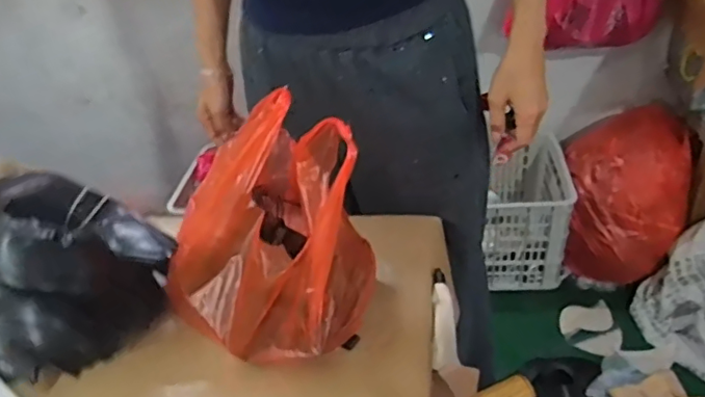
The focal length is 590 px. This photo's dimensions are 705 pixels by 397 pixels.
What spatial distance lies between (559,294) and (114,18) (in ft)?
4.550

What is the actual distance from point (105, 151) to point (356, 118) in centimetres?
137.9

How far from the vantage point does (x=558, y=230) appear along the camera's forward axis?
1.472m

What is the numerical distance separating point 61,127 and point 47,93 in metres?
0.116

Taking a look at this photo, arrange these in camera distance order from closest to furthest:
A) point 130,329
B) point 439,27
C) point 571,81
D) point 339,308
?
point 339,308 → point 130,329 → point 439,27 → point 571,81

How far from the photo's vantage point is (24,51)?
1650 mm

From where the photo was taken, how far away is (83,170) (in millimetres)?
1877

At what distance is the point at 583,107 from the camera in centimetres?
162.7

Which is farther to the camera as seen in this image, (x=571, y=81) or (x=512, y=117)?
(x=571, y=81)

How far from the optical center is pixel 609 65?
1.505m

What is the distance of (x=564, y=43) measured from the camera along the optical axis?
1.371 meters

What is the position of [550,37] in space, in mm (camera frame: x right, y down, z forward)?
(464, -376, 1391)

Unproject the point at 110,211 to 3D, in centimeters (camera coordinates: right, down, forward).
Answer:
(-27.0, 1.5, 66.3)

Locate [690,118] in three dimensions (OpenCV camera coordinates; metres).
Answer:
(0.803, -0.189, 1.410)

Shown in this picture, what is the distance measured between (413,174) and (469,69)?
151mm

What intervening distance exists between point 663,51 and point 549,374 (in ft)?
2.689

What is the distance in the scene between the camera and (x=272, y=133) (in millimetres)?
531

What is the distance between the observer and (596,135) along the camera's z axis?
4.762ft

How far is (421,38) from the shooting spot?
0.684 m

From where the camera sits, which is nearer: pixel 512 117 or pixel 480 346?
pixel 512 117

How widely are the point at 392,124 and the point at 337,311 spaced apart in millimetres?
259

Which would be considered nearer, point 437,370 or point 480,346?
point 437,370

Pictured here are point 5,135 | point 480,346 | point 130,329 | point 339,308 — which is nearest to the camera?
point 339,308
